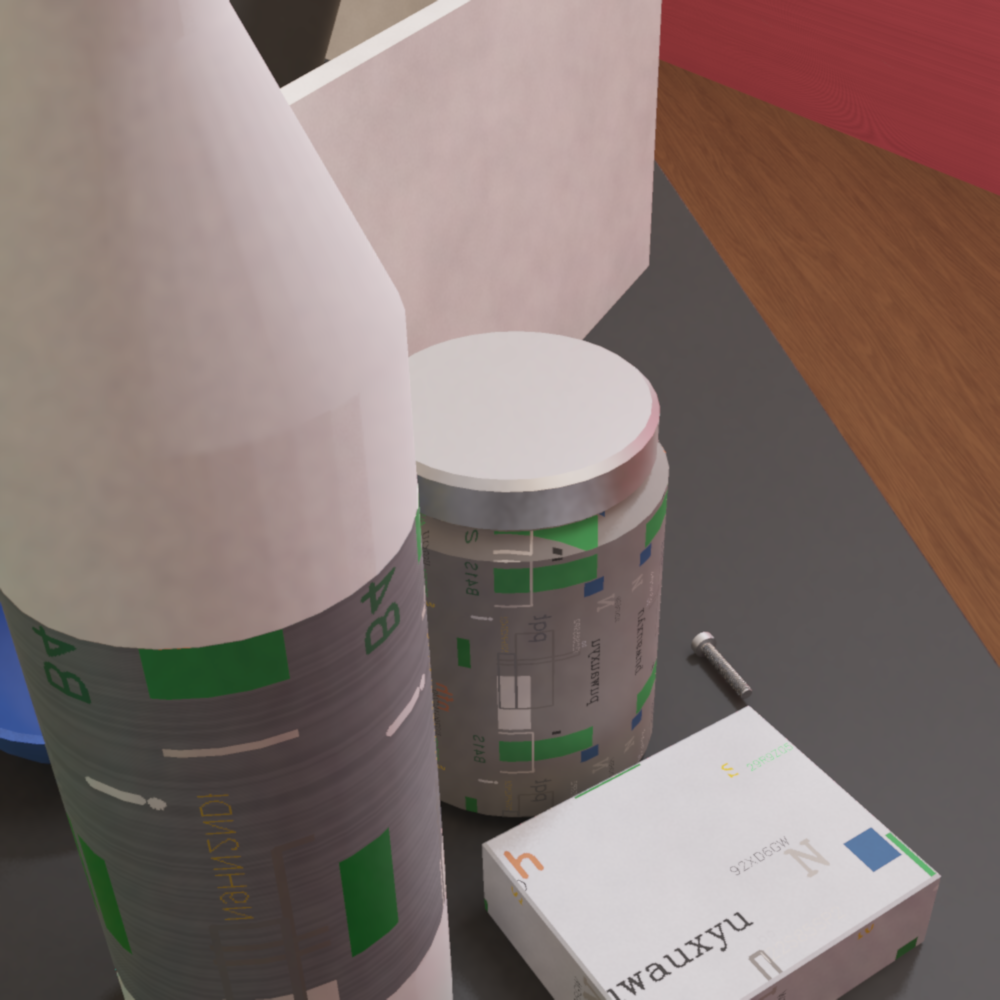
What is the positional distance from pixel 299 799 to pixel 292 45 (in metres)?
0.31

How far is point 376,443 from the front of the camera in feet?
0.70

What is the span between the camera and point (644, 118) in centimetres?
59.5

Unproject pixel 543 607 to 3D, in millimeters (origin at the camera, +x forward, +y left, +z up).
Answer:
(325, -10, -26)

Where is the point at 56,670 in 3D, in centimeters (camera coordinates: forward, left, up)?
(22.4, 7.3, -2.8)

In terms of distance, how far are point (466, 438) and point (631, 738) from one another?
0.342ft

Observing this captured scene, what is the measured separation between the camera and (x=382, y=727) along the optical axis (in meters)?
0.24

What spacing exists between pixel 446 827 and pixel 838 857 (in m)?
0.11

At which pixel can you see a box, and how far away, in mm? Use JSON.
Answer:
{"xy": [709, 879], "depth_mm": 325}

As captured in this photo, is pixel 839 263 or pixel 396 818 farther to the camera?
pixel 839 263

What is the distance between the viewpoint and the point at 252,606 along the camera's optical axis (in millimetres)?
211

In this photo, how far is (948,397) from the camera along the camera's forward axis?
227.6 cm

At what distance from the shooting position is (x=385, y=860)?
26.3 cm

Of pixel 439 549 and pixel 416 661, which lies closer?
pixel 416 661

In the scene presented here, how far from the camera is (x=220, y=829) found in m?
0.24

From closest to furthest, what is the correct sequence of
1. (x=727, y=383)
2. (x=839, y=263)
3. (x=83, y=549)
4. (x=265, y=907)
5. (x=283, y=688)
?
(x=83, y=549) < (x=283, y=688) < (x=265, y=907) < (x=727, y=383) < (x=839, y=263)

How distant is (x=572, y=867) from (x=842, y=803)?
0.236 ft

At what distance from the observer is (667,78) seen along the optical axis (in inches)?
141.47
